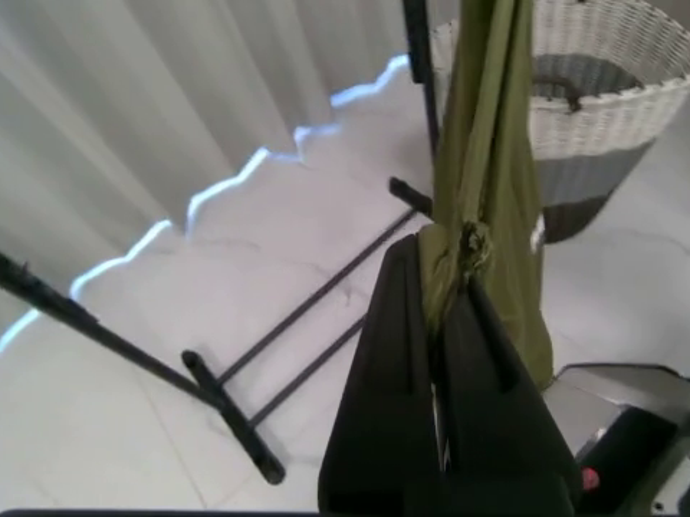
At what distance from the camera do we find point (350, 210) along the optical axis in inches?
53.03

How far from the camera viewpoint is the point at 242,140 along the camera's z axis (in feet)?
4.85

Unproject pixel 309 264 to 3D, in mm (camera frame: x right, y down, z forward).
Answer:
(-91, 18, 1271)

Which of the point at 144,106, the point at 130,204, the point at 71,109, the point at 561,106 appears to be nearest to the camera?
the point at 561,106

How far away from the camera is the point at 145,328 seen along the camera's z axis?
1.29 m

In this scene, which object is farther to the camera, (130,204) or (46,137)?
(130,204)

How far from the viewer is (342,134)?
5.081 feet

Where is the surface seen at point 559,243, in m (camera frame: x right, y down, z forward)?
(0.534, -0.037, 1.114)

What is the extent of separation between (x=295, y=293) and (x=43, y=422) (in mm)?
694

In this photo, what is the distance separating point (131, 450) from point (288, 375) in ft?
1.29

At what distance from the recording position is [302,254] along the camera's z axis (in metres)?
1.30

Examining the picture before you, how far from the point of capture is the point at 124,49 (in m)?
1.14

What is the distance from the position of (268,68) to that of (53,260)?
0.81 metres

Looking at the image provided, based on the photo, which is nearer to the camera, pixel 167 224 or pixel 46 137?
pixel 46 137

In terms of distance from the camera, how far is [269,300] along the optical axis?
1.24 meters

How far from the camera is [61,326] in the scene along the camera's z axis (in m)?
1.36

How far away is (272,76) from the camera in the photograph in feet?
4.50

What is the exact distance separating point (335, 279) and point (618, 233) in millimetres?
714

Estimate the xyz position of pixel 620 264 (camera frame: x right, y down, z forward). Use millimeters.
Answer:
(648, 15, 1043)

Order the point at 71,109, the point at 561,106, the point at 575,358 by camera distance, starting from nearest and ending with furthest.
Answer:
the point at 561,106
the point at 575,358
the point at 71,109

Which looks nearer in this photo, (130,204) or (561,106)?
(561,106)

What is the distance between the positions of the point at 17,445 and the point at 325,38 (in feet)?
4.50

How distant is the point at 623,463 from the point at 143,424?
100.9 cm
